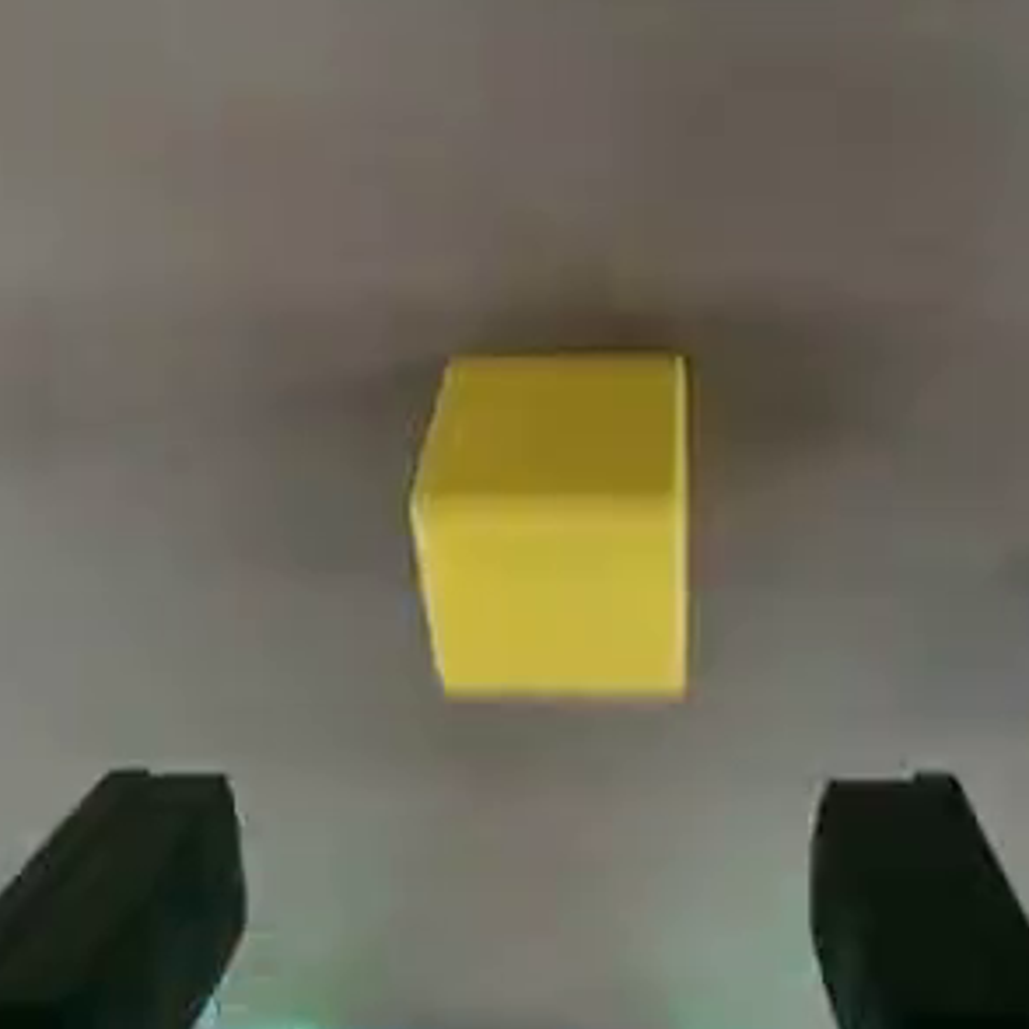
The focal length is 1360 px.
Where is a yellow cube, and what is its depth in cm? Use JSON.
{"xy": [551, 526], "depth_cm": 24.2}
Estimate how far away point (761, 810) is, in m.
0.357
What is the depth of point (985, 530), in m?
0.303
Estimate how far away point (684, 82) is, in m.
0.249
